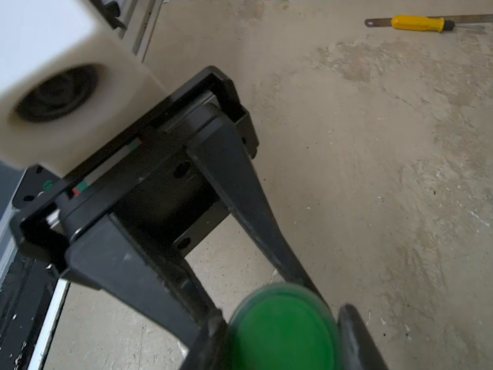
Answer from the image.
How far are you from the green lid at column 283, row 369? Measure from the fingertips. 1.4 cm
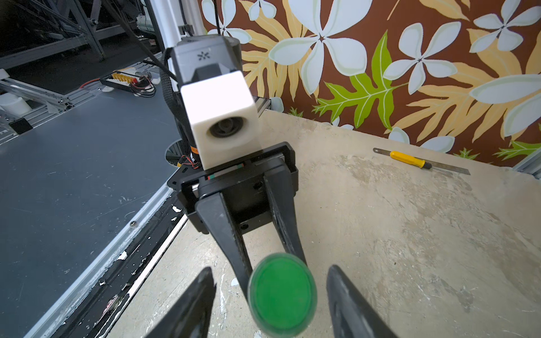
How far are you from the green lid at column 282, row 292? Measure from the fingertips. 0.9 cm
